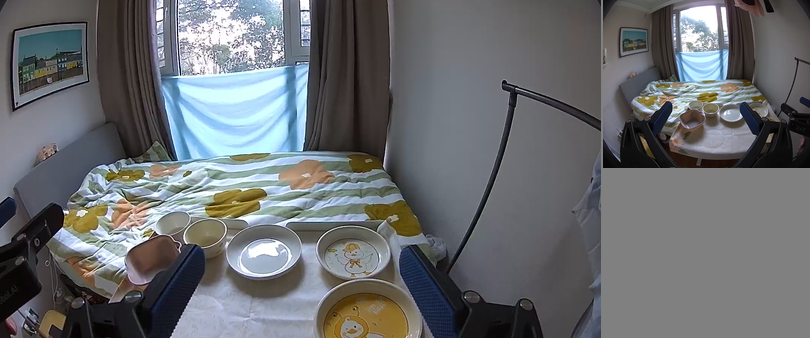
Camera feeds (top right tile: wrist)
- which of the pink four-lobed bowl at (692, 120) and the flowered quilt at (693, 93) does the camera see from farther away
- The flowered quilt.
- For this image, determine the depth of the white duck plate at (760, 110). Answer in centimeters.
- 48 centimeters.
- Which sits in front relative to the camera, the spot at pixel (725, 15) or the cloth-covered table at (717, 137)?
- The cloth-covered table at (717, 137).
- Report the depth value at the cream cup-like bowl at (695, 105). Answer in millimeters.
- 632 millimeters.
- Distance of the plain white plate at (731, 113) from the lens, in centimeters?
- 51 centimeters.
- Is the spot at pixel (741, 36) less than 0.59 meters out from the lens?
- Nope.
